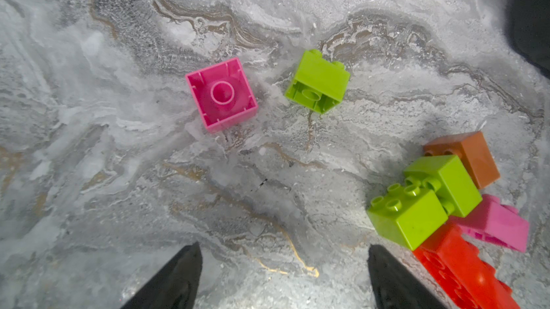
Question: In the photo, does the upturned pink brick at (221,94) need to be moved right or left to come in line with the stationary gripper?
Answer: right

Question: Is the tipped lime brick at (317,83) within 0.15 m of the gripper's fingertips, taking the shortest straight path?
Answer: yes

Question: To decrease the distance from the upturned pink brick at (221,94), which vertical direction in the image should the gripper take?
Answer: up

